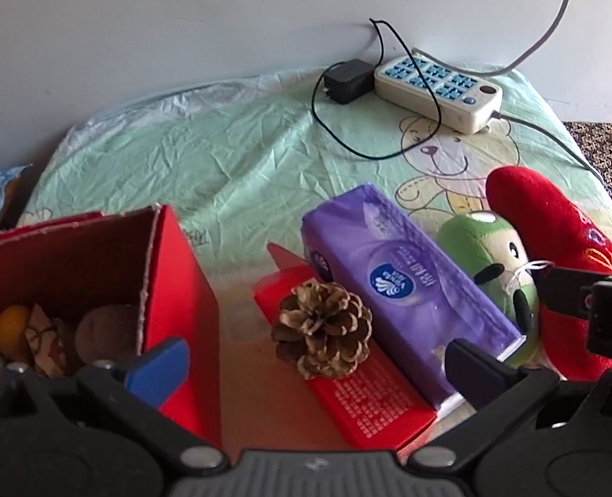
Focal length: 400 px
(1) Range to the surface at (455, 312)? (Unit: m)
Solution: It's 0.203 m away.
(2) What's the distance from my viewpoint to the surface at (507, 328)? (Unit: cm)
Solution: Estimated at 19.2 cm.
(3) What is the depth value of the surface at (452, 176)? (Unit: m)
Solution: The camera is 0.395 m from the surface at (452, 176).
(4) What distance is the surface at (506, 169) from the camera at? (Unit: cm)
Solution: That's 29.9 cm.
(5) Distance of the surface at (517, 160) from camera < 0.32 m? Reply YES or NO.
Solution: NO
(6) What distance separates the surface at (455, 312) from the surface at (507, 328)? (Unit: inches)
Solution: Approximately 1.2 in.
